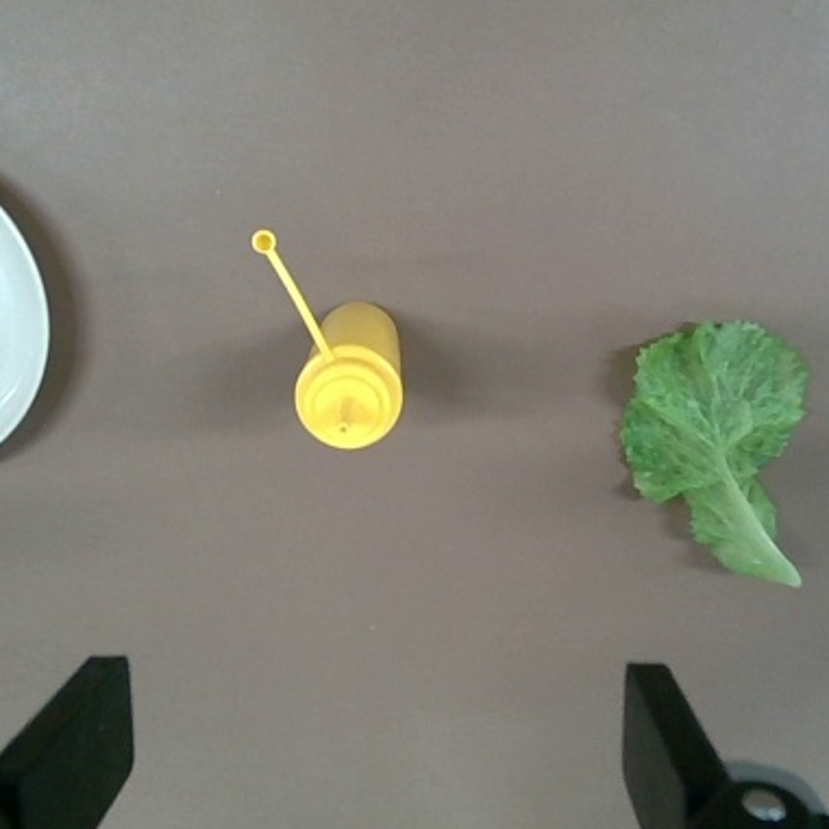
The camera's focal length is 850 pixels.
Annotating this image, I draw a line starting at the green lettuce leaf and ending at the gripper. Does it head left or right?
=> Left.
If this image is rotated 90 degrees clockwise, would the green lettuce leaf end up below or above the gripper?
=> Below.
